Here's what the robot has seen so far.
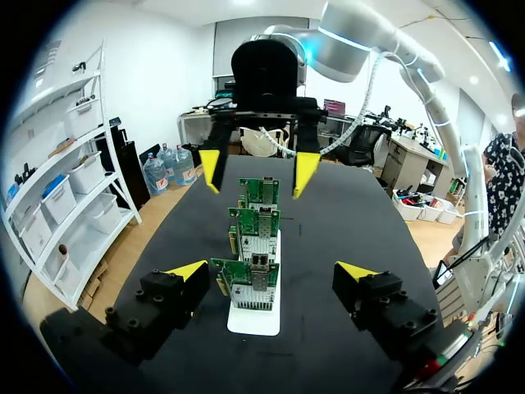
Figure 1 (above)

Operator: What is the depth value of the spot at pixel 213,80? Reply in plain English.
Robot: The distance between the lens and the spot at pixel 213,80 is 2754 millimetres.
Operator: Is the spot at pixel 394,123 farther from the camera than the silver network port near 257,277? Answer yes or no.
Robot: Yes
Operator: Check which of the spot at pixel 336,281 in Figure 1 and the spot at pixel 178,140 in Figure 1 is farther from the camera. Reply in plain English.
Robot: Comparing the spot at pixel 178,140 in Figure 1 and the spot at pixel 336,281 in Figure 1, the more distant object is the spot at pixel 178,140 in Figure 1.
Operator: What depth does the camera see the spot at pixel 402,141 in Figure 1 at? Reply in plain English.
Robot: Measured from the camera, the spot at pixel 402,141 in Figure 1 is 1592 millimetres away.
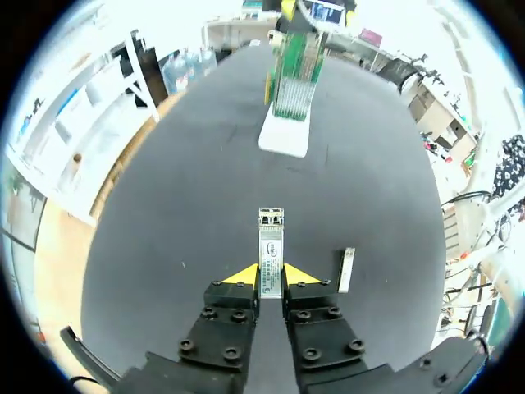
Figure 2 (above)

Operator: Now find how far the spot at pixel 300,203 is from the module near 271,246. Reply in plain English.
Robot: Measured point to point, the module near 271,246 and the spot at pixel 300,203 are 145 millimetres apart.
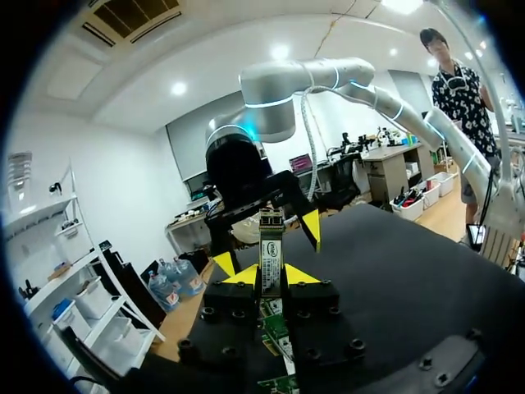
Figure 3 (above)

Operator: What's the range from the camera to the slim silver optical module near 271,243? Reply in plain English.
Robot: The range from the camera to the slim silver optical module near 271,243 is 100 millimetres.
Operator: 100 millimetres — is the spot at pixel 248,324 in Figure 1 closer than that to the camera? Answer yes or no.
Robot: No
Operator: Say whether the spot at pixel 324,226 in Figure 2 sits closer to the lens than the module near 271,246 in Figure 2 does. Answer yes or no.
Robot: No
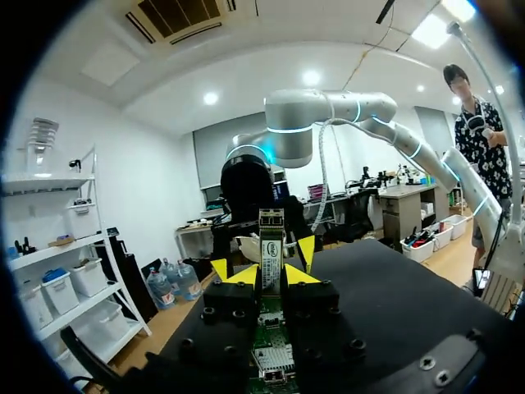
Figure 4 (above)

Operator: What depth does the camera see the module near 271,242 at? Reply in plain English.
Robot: The image puts the module near 271,242 at a depth of 104 millimetres.
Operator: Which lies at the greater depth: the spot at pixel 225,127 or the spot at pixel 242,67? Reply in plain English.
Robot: For the spot at pixel 225,127 versus the spot at pixel 242,67, the deeper object is the spot at pixel 225,127.
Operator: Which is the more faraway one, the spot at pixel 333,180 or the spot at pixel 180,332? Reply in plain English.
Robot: Comparing the spot at pixel 333,180 with the spot at pixel 180,332, the object at greater depth is the spot at pixel 333,180.
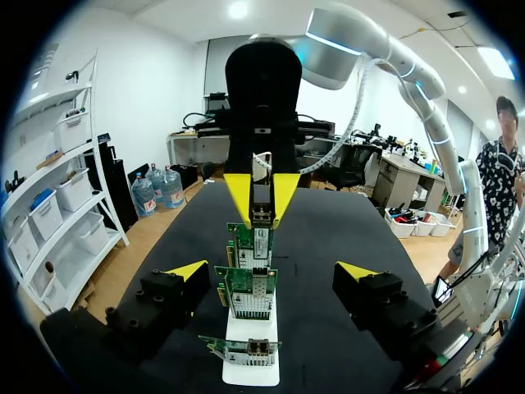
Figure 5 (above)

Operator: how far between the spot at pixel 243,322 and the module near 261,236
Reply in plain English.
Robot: The real-world distance between the spot at pixel 243,322 and the module near 261,236 is approximately 197 millimetres.
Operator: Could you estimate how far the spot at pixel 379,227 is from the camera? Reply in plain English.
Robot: The image puts the spot at pixel 379,227 at a depth of 474 millimetres.
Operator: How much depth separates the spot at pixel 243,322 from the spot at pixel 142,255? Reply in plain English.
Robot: Measured from the camera, the spot at pixel 142,255 sits behind the spot at pixel 243,322 by 910 millimetres.
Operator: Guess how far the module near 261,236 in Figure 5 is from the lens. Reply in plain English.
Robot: The distance from the camera to the module near 261,236 in Figure 5 is 132 millimetres.
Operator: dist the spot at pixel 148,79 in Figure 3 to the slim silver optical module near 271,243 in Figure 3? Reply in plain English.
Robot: The estimated distance from the slim silver optical module near 271,243 in Figure 3 to the spot at pixel 148,79 in Figure 3 is 2296 millimetres.
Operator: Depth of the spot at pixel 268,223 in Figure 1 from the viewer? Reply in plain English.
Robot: By my estimate, the spot at pixel 268,223 in Figure 1 is 215 millimetres from the camera.
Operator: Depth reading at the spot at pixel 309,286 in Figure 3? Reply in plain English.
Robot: The distance from the camera to the spot at pixel 309,286 in Figure 3 comes out to 83 millimetres.
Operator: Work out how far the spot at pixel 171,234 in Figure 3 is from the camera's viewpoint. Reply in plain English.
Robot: Along the camera's viewing axis, the spot at pixel 171,234 in Figure 3 is 2475 millimetres out.
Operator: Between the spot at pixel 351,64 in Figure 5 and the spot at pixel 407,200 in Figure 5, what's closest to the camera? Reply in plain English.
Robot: Comparing how far the spot at pixel 351,64 in Figure 5 and the spot at pixel 407,200 in Figure 5 are from the camera, the nearer is the spot at pixel 351,64 in Figure 5.
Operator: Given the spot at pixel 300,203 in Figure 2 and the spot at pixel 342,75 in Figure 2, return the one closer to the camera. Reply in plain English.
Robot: From the camera's viewpoint, the closer of the spot at pixel 300,203 in Figure 2 and the spot at pixel 342,75 in Figure 2 is the spot at pixel 300,203 in Figure 2.
